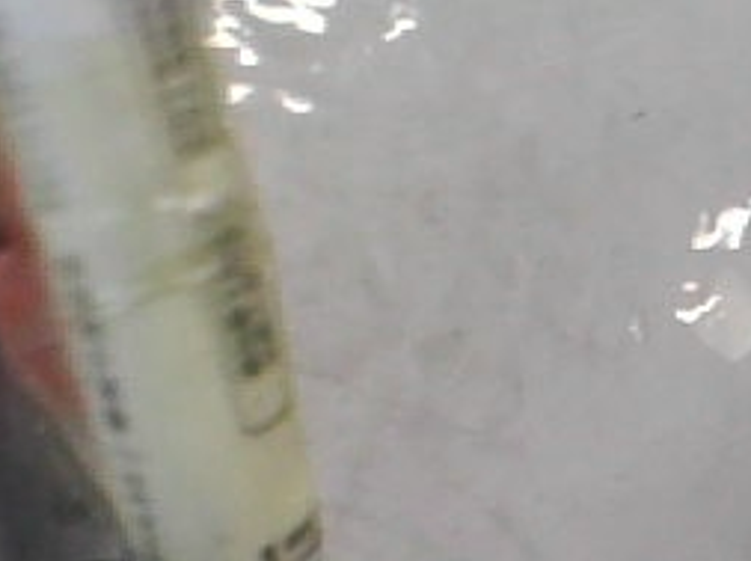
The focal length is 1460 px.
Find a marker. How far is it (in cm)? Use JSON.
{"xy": [102, 81], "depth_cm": 9.3}
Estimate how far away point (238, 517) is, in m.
0.101
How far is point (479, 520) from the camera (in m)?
0.161
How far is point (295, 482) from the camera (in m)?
0.105
